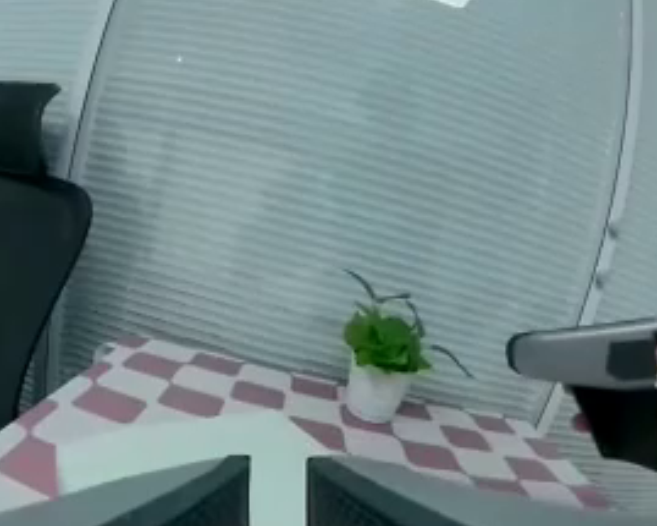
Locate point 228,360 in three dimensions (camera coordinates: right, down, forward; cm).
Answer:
(-17.9, 17.7, 63.2)

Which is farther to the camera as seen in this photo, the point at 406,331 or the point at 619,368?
the point at 406,331

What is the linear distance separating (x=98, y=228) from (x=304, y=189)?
1.372 ft

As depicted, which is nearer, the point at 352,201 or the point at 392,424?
the point at 392,424

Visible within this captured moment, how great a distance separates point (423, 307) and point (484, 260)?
0.148 m

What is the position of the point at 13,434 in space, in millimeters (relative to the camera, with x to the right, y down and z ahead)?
(-323, 177, 279)

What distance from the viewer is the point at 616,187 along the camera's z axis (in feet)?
2.242

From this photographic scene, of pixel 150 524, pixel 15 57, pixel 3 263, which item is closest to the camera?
pixel 150 524

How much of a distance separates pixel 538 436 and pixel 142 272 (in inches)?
33.05

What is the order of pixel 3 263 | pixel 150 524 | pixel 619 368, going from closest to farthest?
pixel 150 524
pixel 619 368
pixel 3 263

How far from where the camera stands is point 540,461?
0.543m

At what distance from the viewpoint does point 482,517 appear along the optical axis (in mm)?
67

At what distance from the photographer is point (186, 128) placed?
0.642 metres

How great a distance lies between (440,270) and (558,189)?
29.6cm

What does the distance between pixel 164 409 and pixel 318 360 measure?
33.1 cm

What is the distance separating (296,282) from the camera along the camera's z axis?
2.241 feet

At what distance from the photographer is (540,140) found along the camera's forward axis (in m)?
0.675

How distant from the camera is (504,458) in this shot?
52.9 cm

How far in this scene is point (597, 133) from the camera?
680 mm

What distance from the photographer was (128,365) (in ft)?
1.664

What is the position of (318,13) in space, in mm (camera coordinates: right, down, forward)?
(-9, -473, 630)

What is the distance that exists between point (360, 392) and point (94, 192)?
628 mm

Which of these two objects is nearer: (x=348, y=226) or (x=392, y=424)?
(x=392, y=424)
